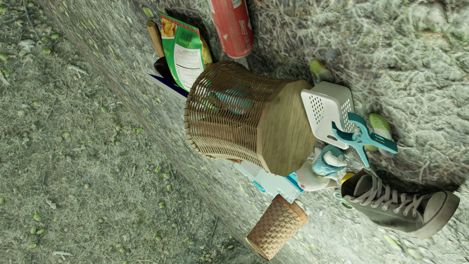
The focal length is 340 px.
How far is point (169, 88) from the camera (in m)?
1.06
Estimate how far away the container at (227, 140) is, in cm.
96.2
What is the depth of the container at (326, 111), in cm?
62.7
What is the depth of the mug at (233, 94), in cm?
85.0
